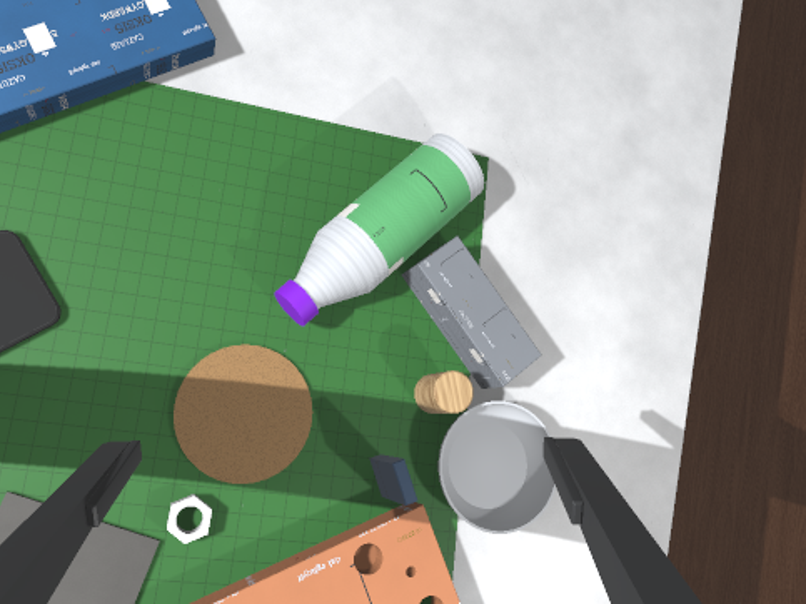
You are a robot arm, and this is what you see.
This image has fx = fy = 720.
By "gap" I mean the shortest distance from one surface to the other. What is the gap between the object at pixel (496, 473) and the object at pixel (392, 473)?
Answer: 2.9 centimetres
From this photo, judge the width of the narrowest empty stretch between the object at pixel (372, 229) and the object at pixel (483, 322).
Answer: 0.7 centimetres
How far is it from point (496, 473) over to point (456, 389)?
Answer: 8.4 centimetres
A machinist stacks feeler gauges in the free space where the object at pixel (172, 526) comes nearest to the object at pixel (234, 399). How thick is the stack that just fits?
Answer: 1.4 centimetres
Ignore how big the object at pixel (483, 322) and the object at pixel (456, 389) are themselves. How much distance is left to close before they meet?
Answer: 1.9 centimetres
